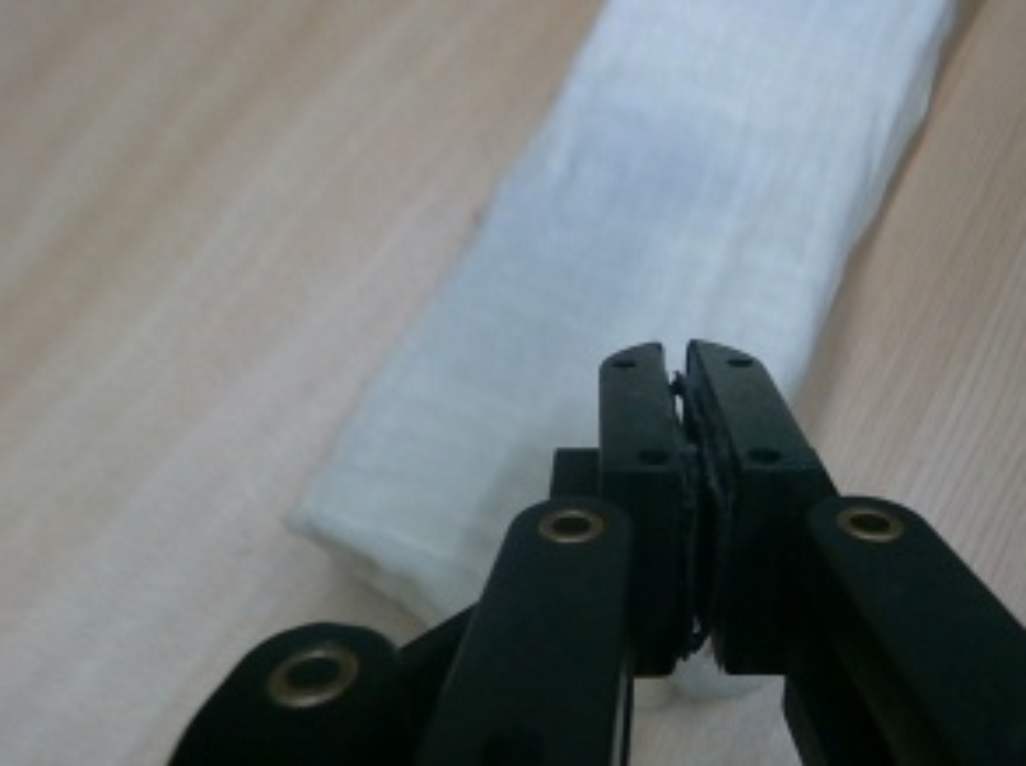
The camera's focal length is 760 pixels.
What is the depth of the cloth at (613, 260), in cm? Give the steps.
Actual size ≈ 7.9 cm
Edge pixels: (497, 188), (800, 377)
Apparent size = √((800 − 497)² + (377 − 188)²) = 357 px
Depth = focal length × actual size / apparent size = 760 × 7.9 / 357 = 16.8 cm
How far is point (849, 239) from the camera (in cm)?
17.4
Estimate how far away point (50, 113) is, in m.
0.17
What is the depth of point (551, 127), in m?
0.18
